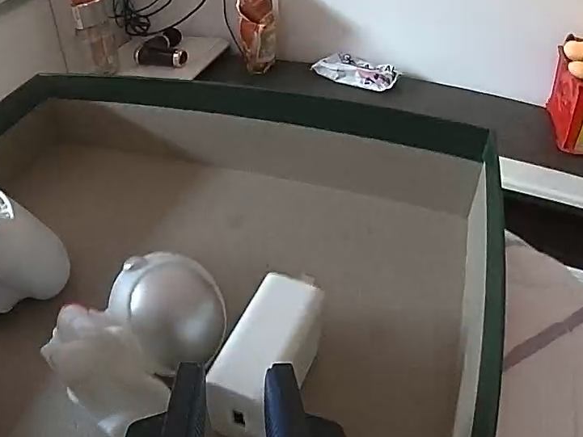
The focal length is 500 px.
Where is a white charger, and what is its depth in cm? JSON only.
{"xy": [265, 348], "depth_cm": 15.4}
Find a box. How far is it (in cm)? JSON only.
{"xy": [479, 316], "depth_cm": 16.0}
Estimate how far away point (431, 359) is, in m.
0.188
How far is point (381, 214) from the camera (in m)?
0.252
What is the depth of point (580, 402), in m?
0.163
